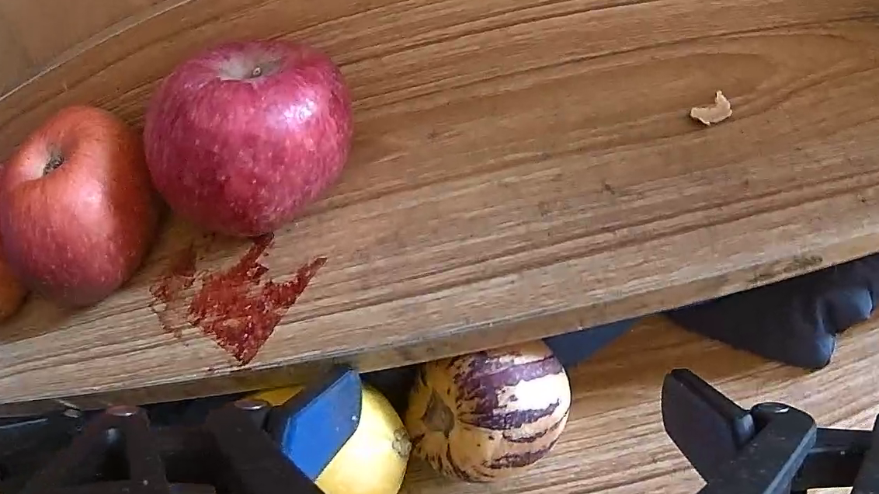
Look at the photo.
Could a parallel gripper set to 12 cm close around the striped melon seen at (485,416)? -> yep
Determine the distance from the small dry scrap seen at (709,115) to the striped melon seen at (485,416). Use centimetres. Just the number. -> 11.9
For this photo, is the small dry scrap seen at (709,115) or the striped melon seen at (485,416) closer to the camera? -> striped melon
